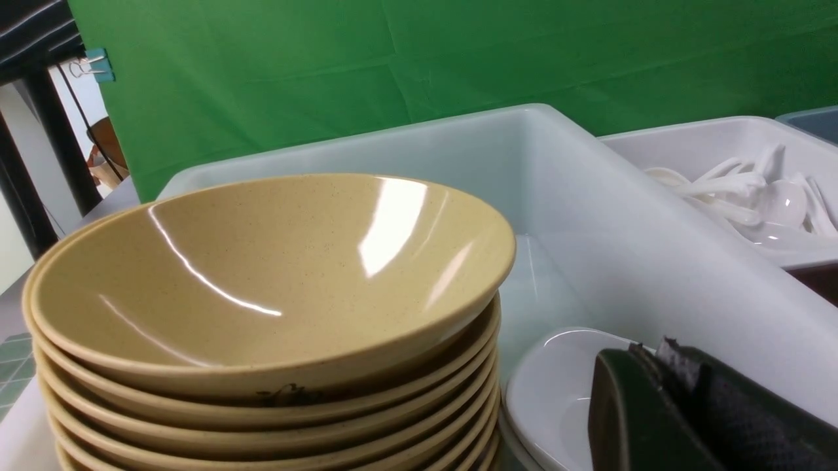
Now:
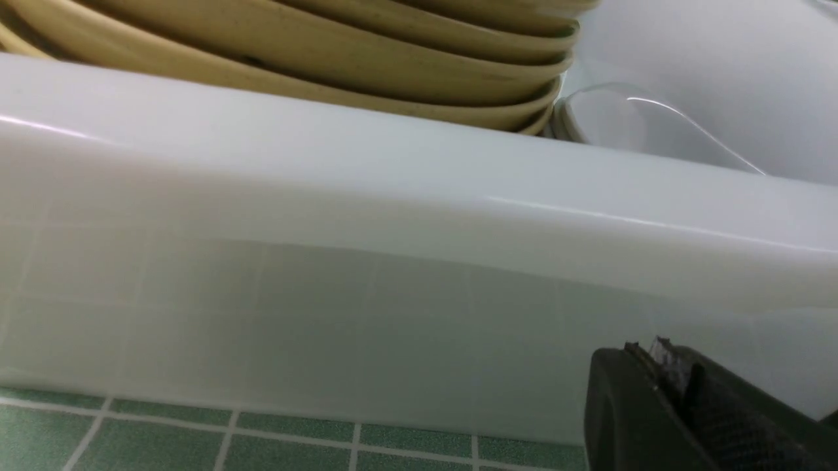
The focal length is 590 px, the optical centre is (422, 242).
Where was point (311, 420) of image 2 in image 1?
out of view
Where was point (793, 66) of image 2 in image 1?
[681, 260]
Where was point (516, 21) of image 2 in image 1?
[438, 395]
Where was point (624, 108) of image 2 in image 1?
[562, 344]
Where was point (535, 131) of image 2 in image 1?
[486, 437]
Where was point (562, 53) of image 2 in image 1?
[482, 381]
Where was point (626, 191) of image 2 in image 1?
out of view
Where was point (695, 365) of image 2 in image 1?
on the gripper
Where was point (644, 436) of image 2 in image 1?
on the gripper
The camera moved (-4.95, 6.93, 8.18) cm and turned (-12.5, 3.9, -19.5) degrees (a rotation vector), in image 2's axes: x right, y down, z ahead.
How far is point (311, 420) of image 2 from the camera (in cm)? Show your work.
Same point in image 1: out of view, so can't triangulate
Depth ≈ 20.6 cm
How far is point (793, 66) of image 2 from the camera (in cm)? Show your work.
Same point in image 1: (681, 260)
Lens distortion: small
With the camera's turn undone = (681, 260) rotated by (12.5, -3.9, 19.5) degrees = (637, 211)
Parallax in x = 637 - 793 = -156 px
Pixels from centre = 637 - 422 = 215 px
Depth = (focal length × move right - pixels from centre × move ahead) / parallax = (590 × (-4.95) - 215 × 8.18) / (-156) = (-2920.5 - 1758.7) / (-156) = -4679.2 / (-156) = 30.0 cm
